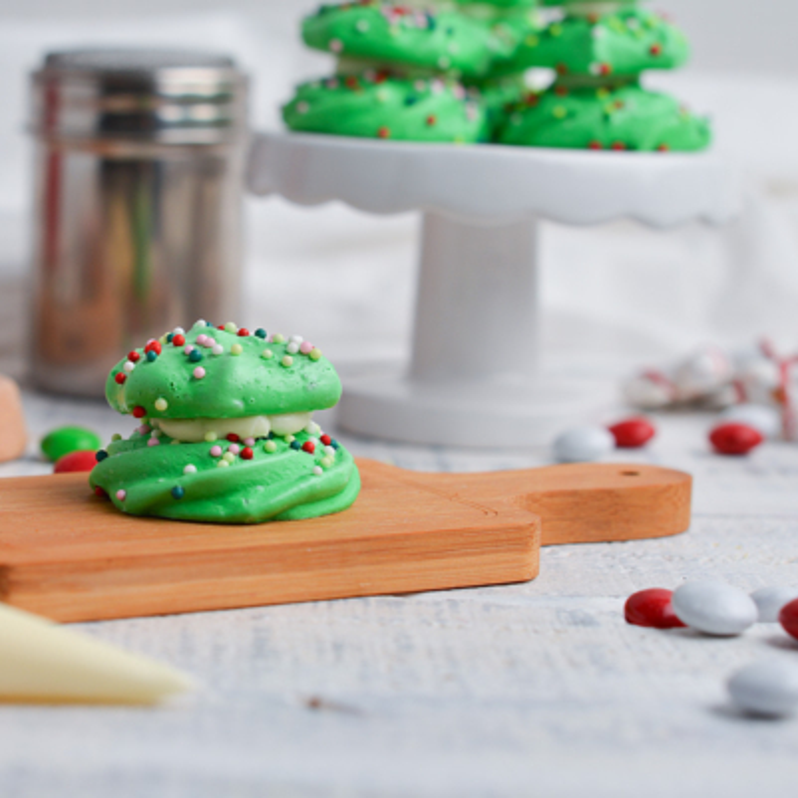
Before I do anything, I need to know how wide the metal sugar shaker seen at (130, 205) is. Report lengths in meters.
0.065

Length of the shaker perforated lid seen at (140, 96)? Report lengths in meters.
0.066

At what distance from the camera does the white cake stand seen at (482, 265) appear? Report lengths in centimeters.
65.8

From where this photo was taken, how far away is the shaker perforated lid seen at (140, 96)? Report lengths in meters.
0.681

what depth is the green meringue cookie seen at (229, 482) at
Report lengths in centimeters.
49.3

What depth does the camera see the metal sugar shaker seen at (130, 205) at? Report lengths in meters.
0.694

